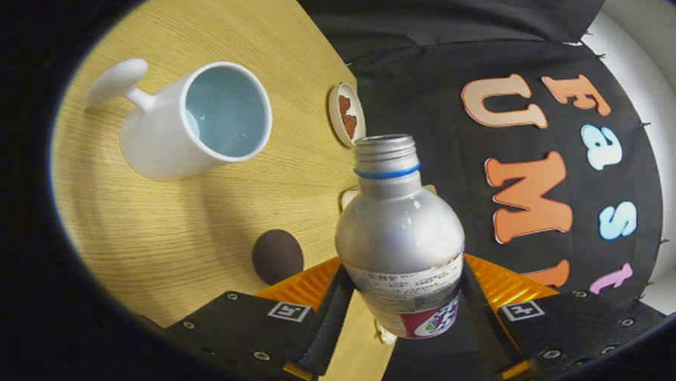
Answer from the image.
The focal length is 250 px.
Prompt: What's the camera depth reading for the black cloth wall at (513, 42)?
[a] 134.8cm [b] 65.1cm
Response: b

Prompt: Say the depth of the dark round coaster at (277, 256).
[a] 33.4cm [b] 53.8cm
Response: a

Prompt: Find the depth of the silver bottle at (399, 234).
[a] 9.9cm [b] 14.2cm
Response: a

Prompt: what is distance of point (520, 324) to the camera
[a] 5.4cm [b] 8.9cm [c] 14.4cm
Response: a

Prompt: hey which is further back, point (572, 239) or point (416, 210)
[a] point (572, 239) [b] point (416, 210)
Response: a

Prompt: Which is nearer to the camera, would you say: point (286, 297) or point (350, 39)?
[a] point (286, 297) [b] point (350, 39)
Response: a

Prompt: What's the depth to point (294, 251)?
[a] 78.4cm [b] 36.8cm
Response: b

